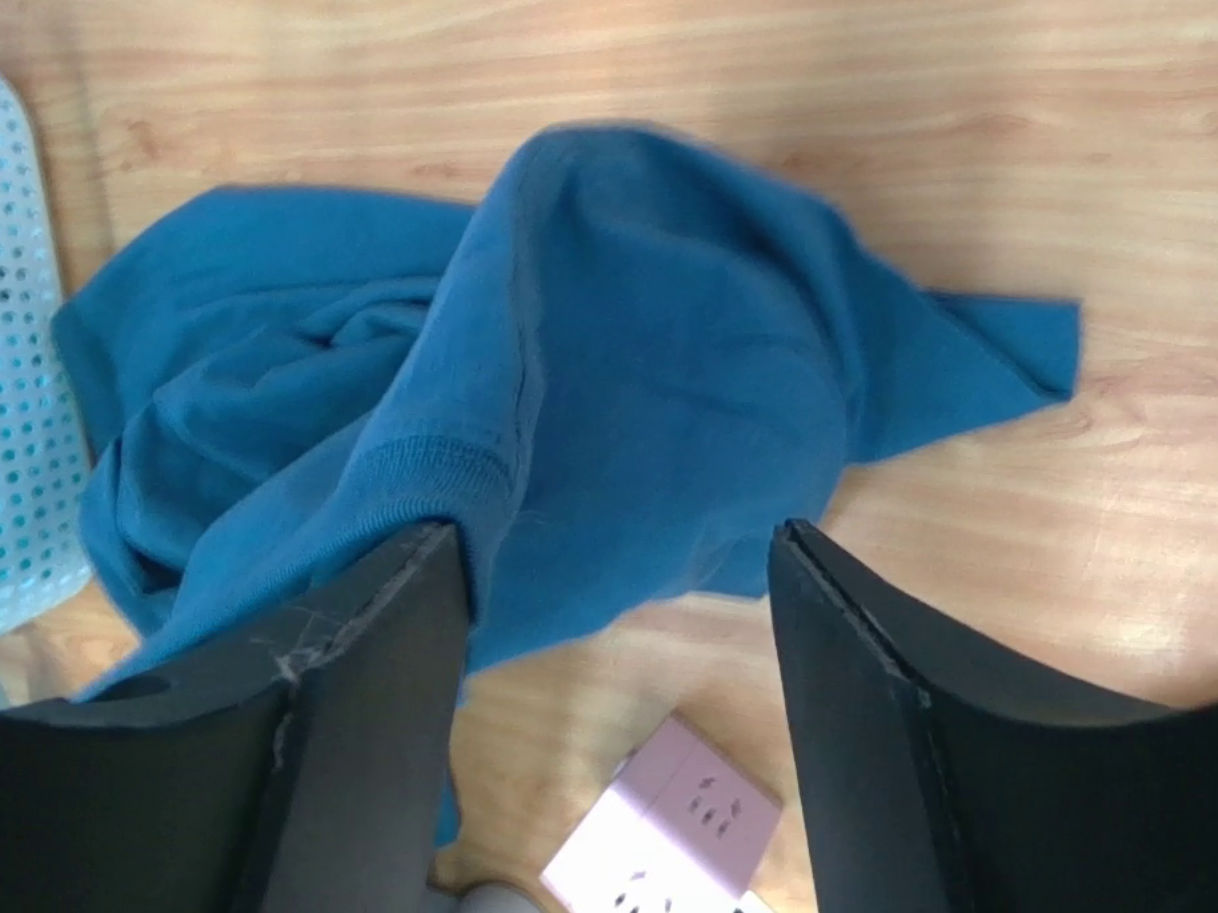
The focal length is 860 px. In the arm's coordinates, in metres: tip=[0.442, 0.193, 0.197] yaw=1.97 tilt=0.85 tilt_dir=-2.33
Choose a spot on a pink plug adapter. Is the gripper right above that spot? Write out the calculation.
Pink plug adapter: pixel (660, 857)
Spot straight below the gripper: (780, 450)
Offset right in the image ≈ -0.044 m
Offset up in the image ≈ -0.145 m
Image right, in the arm's axes = (cos(yaw), sin(yaw)) = (cos(1.97), sin(1.97)) = (-0.389, 0.921)
Image up, in the arm's axes = (-sin(yaw), cos(yaw)) = (-0.921, -0.389)
Move = offset right × image right + offset up × image up = -0.044 × (-0.389, 0.921) + (-0.145) × (-0.921, -0.389) = (0.151, 0.016) m
Goal = tip + move = (0.442, 0.193) + (0.151, 0.016) = (0.593, 0.209) m
Length of the move = √(0.151² + 0.016²) = 0.152 m
Lined up (within 0.02 m)? 0.152 ≥ 0.02, so no
